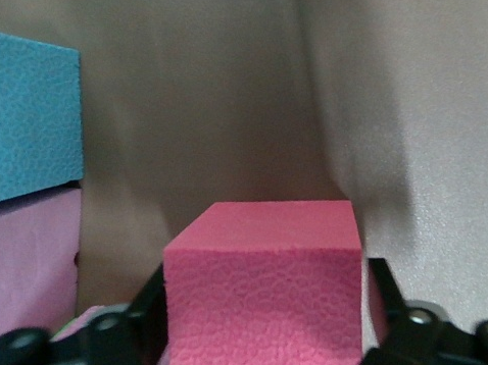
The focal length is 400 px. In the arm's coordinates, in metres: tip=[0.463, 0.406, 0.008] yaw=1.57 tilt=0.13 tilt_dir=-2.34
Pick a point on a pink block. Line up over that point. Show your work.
Pink block: pixel (263, 275)
Going straight down, the gripper lands at: (275, 270)
Gap right in the picture ≈ 0.004 m
Gap up in the picture ≈ 0.019 m
Picture right, in the arm's axes = (cos(yaw), sin(yaw)) = (cos(1.57), sin(1.57)) = (0.001, 1.000)
Picture up, in the arm's axes = (-sin(yaw), cos(yaw)) = (-1.000, 0.001)
Move = gap right · picture right + gap up · picture up = 0.004 · (0.001, 1.000) + 0.019 · (-1.000, 0.001) = (-0.019, 0.004) m
Target = tip + move = (0.463, 0.406) + (-0.019, 0.004) = (0.444, 0.410) m
Distance to move = √((-0.019)² + 0.004²) = 0.019 m
Lined up before the move (within 0.02 m)? 0.019 < 0.02, so yes
